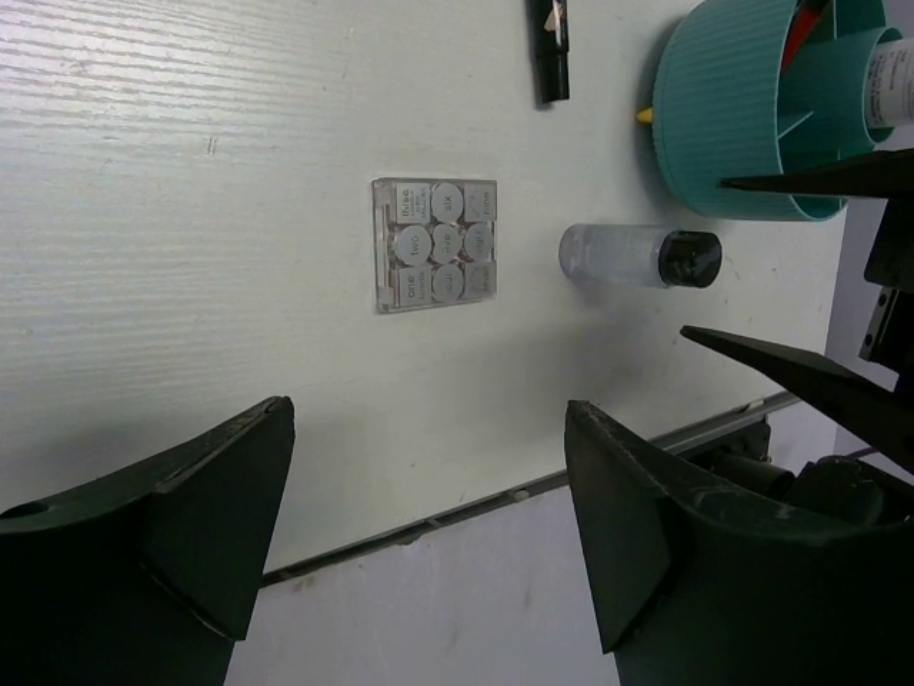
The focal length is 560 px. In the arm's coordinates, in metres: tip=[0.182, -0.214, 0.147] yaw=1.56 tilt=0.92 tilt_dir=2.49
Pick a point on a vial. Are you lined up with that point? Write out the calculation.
Vial: pixel (630, 255)
Going straight down, the gripper lands at: (253, 341)
Offset right in the image ≈ 0.192 m
Offset up in the image ≈ 0.037 m
Image right, in the arm's axes = (cos(yaw), sin(yaw)) = (cos(1.56), sin(1.56)) = (0.011, 1.000)
Image up, in the arm's axes = (-sin(yaw), cos(yaw)) = (-1.000, 0.011)
Move = offset right · image right + offset up · image up = 0.192 · (0.011, 1.000) + 0.037 · (-1.000, 0.011) = (-0.035, 0.192) m
New position = tip + move = (0.182, -0.214) + (-0.035, 0.192) = (0.147, -0.022) m
Distance to move = √((-0.035)² + 0.192²) = 0.195 m
Lined up (within 0.02 m)? 0.195 ≥ 0.02, so no
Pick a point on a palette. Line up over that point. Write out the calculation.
Palette: pixel (434, 242)
Going straight down, the gripper lands at: (253, 341)
Offset right in the image ≈ 0.091 m
Offset up in the image ≈ 0.043 m
Image right, in the arm's axes = (cos(yaw), sin(yaw)) = (cos(1.56), sin(1.56)) = (0.011, 1.000)
Image up, in the arm's axes = (-sin(yaw), cos(yaw)) = (-1.000, 0.011)
Move = offset right · image right + offset up · image up = 0.091 · (0.011, 1.000) + 0.043 · (-1.000, 0.011) = (-0.042, 0.091) m
New position = tip + move = (0.182, -0.214) + (-0.042, 0.091) = (0.140, -0.123) m
Distance to move = √((-0.042)² + 0.091²) = 0.100 m
Lined up already (within 0.02 m)? 0.100 ≥ 0.02, so no
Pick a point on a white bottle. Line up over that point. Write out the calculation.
White bottle: pixel (891, 77)
Going straight down, the gripper lands at: (253, 341)
Offset right in the image ≈ 0.295 m
Offset up in the image ≈ 0.129 m
Image right, in the arm's axes = (cos(yaw), sin(yaw)) = (cos(1.56), sin(1.56)) = (0.011, 1.000)
Image up, in the arm's axes = (-sin(yaw), cos(yaw)) = (-1.000, 0.011)
Move = offset right · image right + offset up · image up = 0.295 · (0.011, 1.000) + 0.129 · (-1.000, 0.011) = (-0.126, 0.296) m
New position = tip + move = (0.182, -0.214) + (-0.126, 0.296) = (0.056, 0.082) m
Distance to move = √((-0.126)² + 0.296²) = 0.322 m
Lined up already (within 0.02 m)? 0.322 ≥ 0.02, so no
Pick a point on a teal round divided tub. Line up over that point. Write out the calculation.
Teal round divided tub: pixel (743, 115)
Going straight down, the gripper lands at: (253, 341)
Offset right in the image ≈ 0.251 m
Offset up in the image ≈ 0.115 m
Image right, in the arm's axes = (cos(yaw), sin(yaw)) = (cos(1.56), sin(1.56)) = (0.011, 1.000)
Image up, in the arm's axes = (-sin(yaw), cos(yaw)) = (-1.000, 0.011)
Move = offset right · image right + offset up · image up = 0.251 · (0.011, 1.000) + 0.115 · (-1.000, 0.011) = (-0.112, 0.252) m
New position = tip + move = (0.182, -0.214) + (-0.112, 0.252) = (0.070, 0.038) m
Distance to move = √((-0.112)² + 0.252²) = 0.276 m
Lined up already (within 0.02 m)? 0.276 ≥ 0.02, so no
